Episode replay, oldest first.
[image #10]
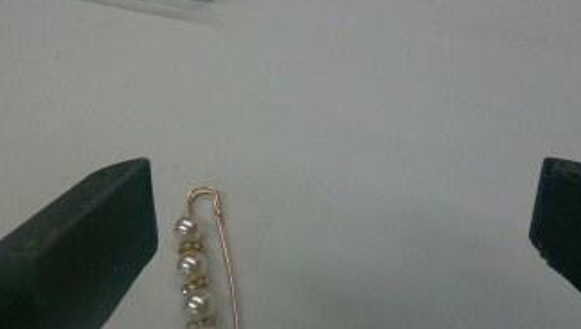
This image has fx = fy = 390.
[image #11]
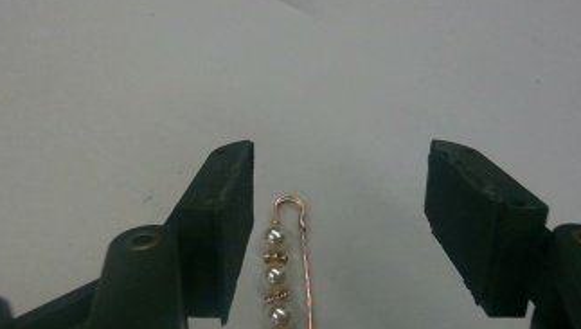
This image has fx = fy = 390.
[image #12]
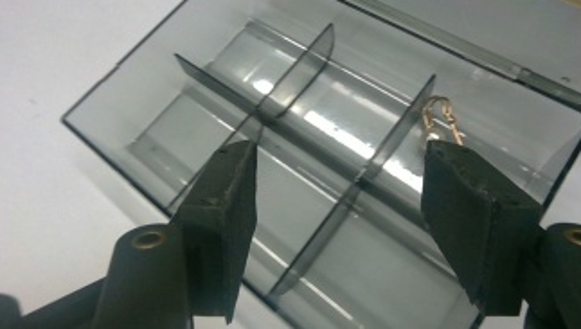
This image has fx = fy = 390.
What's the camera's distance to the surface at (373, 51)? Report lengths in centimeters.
19.7
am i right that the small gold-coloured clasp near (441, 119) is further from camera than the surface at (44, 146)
no
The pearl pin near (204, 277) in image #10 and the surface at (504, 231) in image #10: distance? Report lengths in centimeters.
11.8
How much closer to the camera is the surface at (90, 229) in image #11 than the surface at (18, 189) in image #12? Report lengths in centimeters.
5.1
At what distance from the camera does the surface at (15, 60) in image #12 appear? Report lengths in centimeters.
27.0
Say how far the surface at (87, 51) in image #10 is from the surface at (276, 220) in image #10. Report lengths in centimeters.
17.7
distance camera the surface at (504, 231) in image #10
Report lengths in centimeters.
15.2
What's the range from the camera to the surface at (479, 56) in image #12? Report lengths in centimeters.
15.2
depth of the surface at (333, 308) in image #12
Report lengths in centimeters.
16.6
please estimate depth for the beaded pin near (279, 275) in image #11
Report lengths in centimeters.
16.6
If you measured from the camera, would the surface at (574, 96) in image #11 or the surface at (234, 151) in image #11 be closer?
surface at (234, 151) in image #11
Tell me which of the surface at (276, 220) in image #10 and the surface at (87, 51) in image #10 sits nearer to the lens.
surface at (276, 220) in image #10
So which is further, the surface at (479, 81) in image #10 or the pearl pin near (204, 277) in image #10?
surface at (479, 81) in image #10
